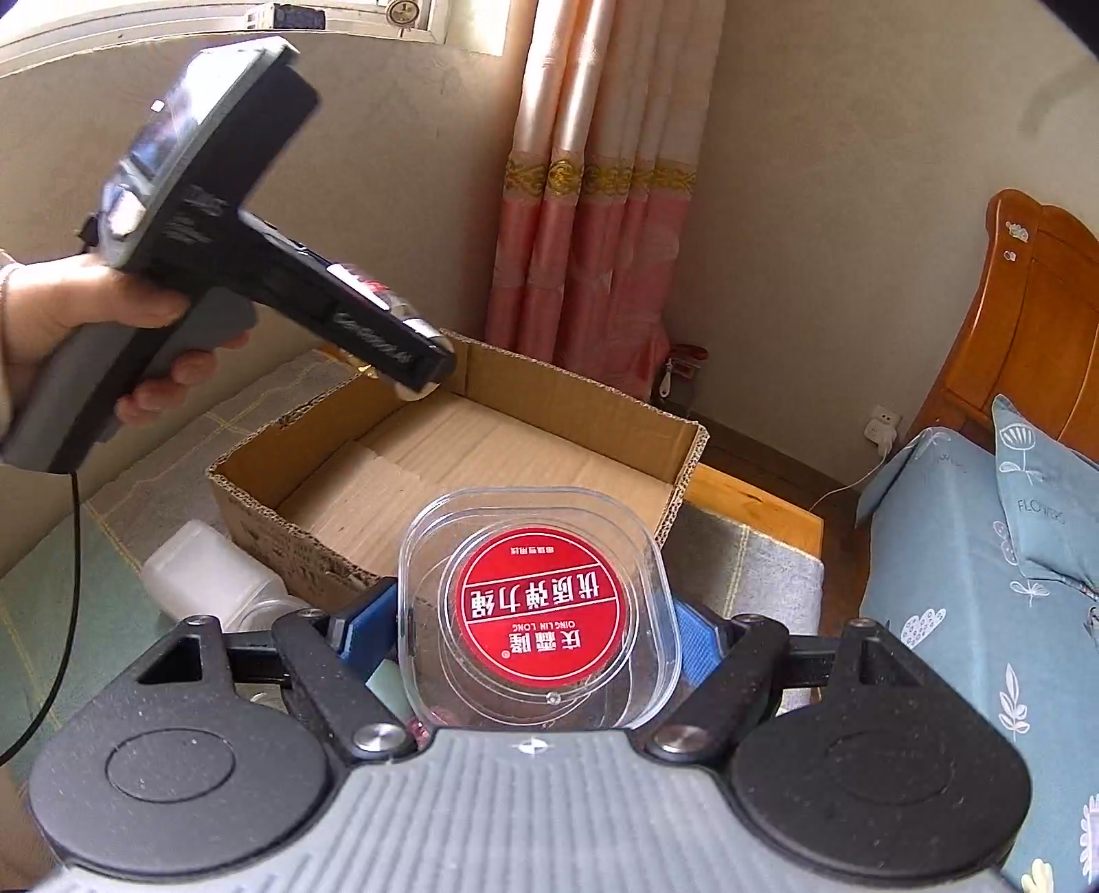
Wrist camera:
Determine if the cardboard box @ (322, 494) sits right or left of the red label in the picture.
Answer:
left
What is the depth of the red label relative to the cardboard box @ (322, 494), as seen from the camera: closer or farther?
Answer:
closer
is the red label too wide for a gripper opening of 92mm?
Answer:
no
